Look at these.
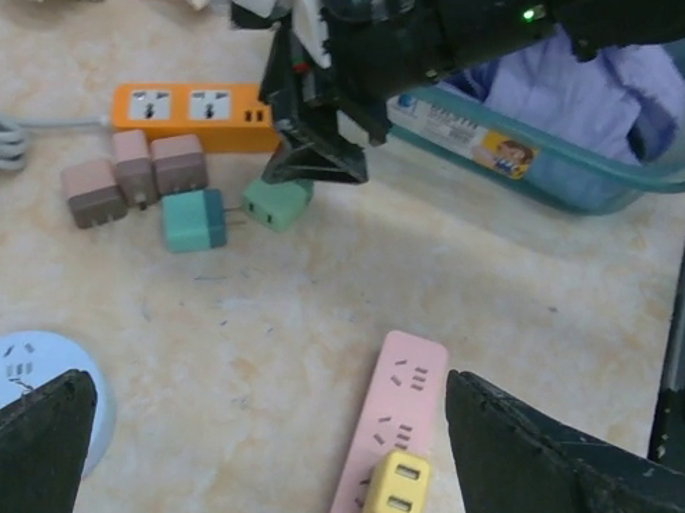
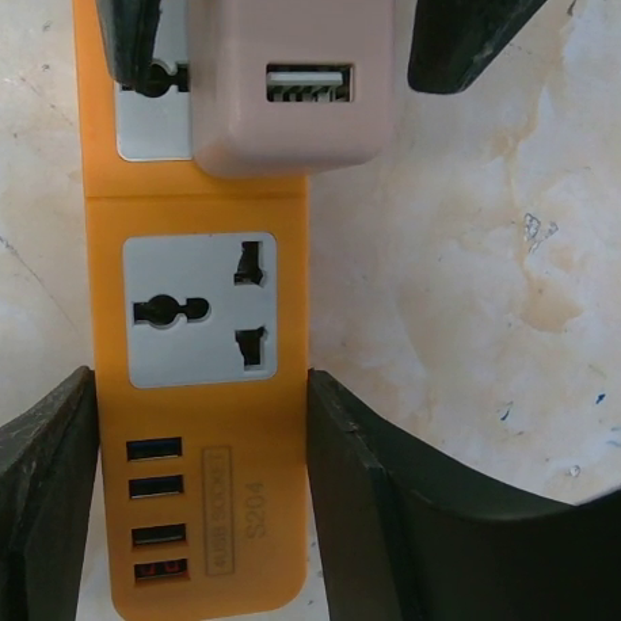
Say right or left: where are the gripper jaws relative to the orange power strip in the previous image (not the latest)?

Right

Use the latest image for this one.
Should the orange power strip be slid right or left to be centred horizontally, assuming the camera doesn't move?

Right

